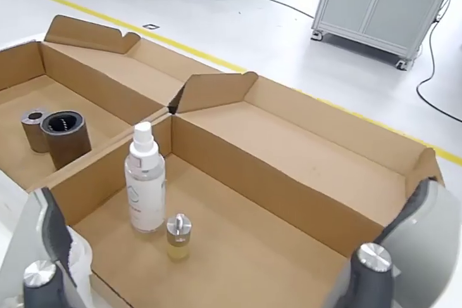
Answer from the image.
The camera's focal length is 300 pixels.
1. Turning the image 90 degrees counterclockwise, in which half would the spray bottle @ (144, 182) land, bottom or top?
bottom
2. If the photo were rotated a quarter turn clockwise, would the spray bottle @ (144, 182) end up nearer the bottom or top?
top
